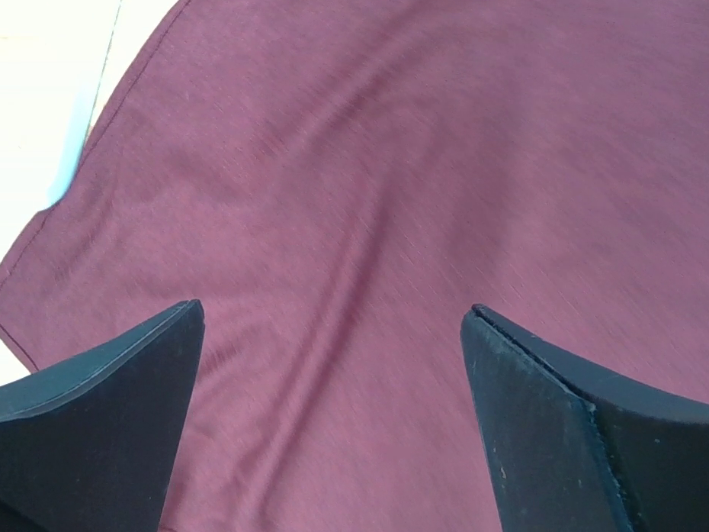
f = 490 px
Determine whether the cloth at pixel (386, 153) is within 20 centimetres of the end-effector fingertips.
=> yes
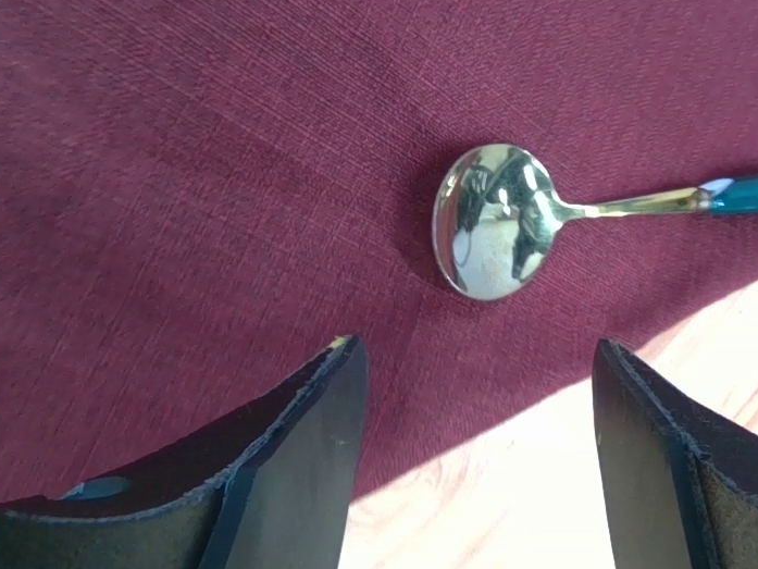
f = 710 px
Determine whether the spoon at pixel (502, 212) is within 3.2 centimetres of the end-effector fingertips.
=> no
